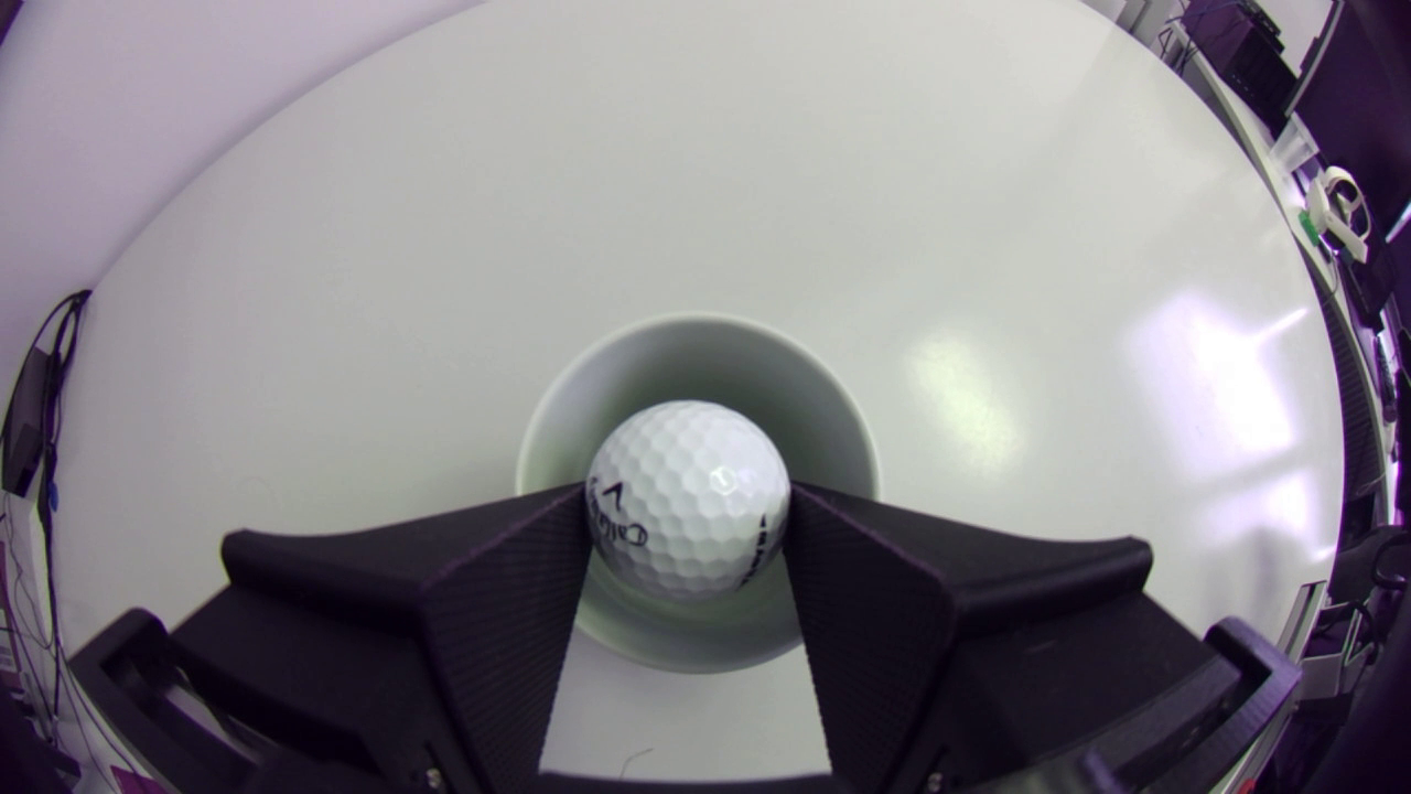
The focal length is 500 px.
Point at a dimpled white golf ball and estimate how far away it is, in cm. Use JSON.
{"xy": [688, 478], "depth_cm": 10.9}
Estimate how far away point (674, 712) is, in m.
0.17
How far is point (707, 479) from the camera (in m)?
0.11
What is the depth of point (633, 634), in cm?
10.2
